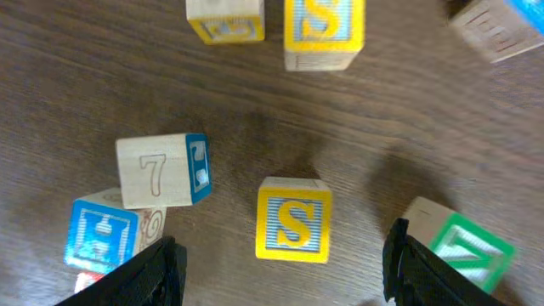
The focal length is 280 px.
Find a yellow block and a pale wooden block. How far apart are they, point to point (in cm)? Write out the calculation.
Yellow block: at (295, 199), depth ≈ 11.2 cm
Pale wooden block: at (165, 174), depth ≈ 11.5 cm
Offset in the image plane ≈ 5.5 cm
Depth offset = 11.5 - 11.2 = 0.3 cm
Distance = √(offset in the image plane² + depth offset²) = √(5.5² + 0.3²) = 5.5 cm
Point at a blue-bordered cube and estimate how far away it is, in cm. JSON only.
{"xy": [112, 232], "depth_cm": 11.8}
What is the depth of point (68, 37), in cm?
14.7
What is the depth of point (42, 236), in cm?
15.3
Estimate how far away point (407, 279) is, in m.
0.08
